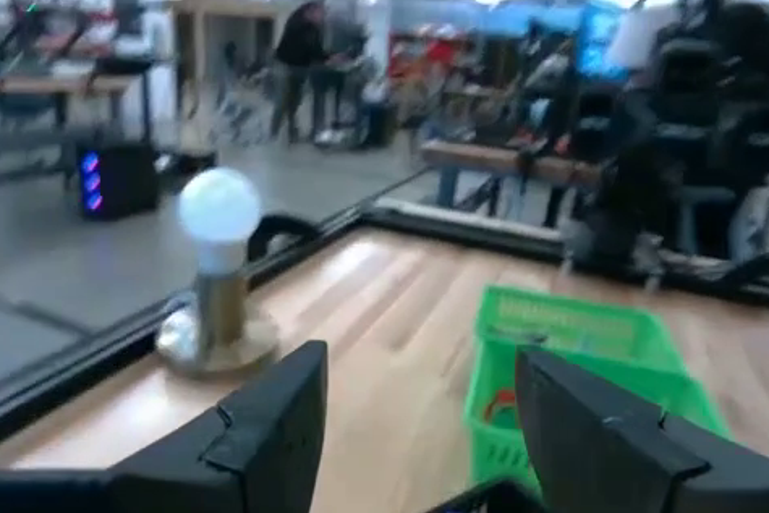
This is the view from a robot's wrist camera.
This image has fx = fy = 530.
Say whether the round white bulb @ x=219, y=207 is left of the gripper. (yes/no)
yes

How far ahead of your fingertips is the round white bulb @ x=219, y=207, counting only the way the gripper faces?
283 millimetres

